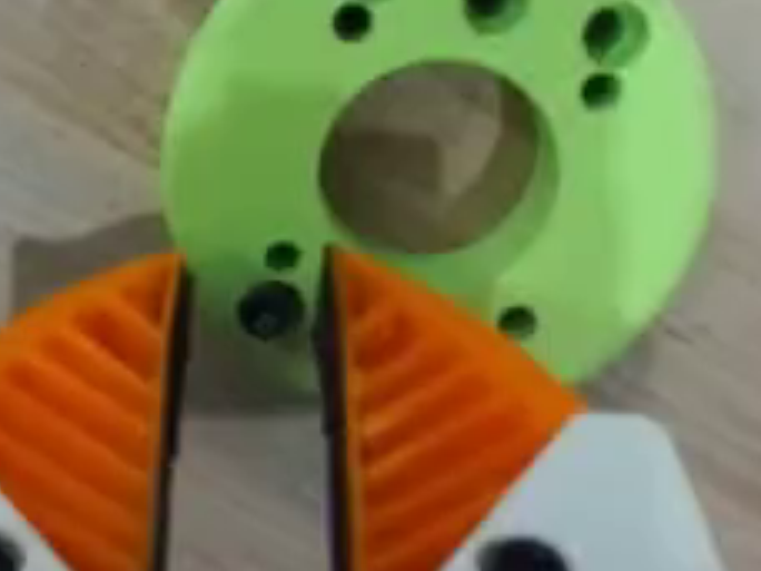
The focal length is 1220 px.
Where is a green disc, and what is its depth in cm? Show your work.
Pixel: (632, 205)
Edge pixels: (163, 146), (716, 125)
Size in pixels = sqrt((716 - 163)**2 + (146 - 125)**2) = 553 px
True size ~ 8.7 cm
Depth = focal length * true size / size in pixels = 1220 * 8.7 / 553 = 19.2 cm
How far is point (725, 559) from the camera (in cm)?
23.5
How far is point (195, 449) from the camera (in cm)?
23.2
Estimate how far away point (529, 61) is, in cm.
18.9
